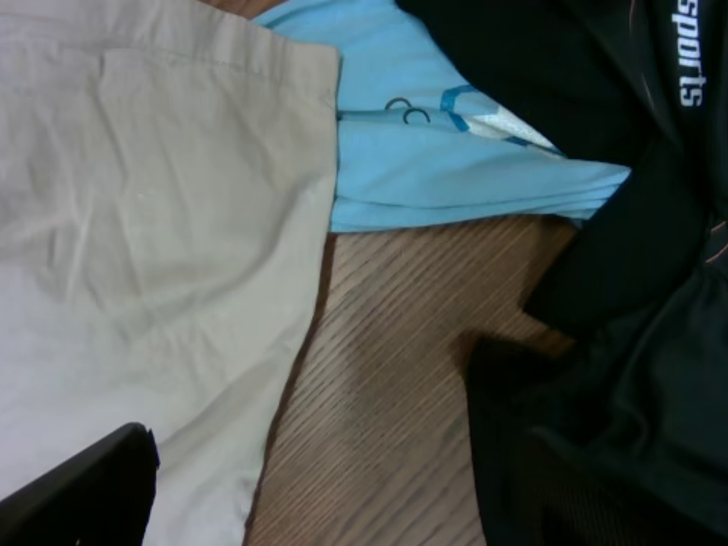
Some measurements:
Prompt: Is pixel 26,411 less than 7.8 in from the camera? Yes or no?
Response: No.

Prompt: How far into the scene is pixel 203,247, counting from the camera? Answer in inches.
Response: 11.4 in.

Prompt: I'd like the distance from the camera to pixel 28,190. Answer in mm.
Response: 291 mm.

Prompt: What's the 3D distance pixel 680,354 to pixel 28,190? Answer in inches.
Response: 15.0 in.

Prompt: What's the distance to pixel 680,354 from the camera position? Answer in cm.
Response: 25.4 cm.

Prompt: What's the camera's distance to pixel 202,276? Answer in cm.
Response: 28.9 cm.

